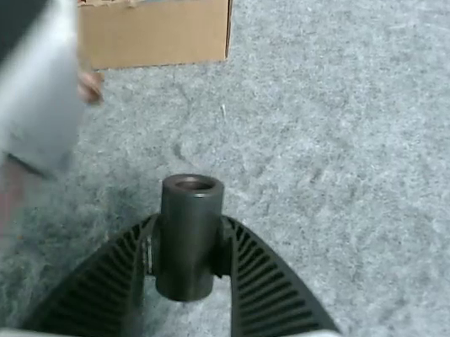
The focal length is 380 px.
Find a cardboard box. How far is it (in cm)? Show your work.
Position in the image: (160, 29)
Endpoints: (79, 10), (231, 10)
Size in pixels = 231 - 79 = 152 px
Real size ≈ 8.0 cm
Distance = focal length × real size / size in pixels = 380 × 8.0 / 152 = 20.0 cm
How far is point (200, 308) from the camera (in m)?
0.17
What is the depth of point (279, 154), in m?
0.21
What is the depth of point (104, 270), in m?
0.09
